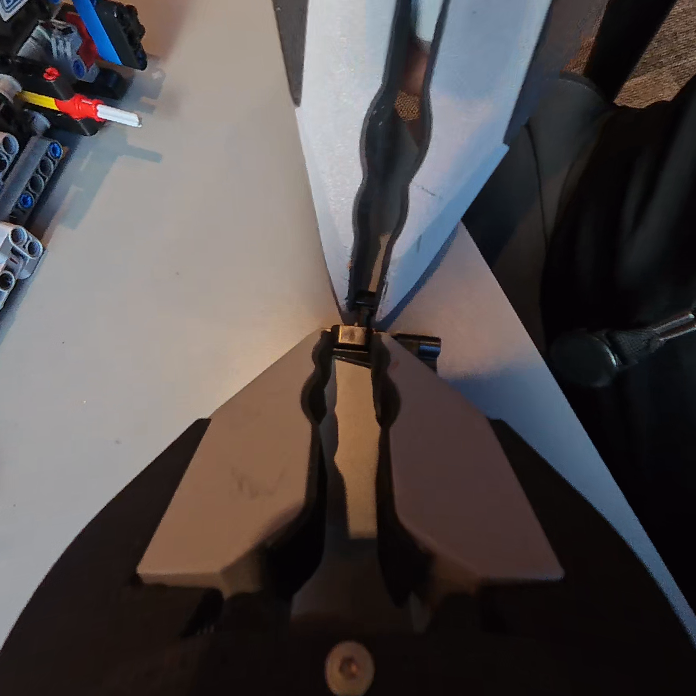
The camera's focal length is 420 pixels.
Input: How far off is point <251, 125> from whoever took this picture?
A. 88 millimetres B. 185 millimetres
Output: B
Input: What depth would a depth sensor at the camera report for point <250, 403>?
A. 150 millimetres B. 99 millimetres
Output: B
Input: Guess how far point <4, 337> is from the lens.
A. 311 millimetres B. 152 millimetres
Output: B
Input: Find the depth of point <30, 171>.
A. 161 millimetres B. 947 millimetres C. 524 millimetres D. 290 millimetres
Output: A
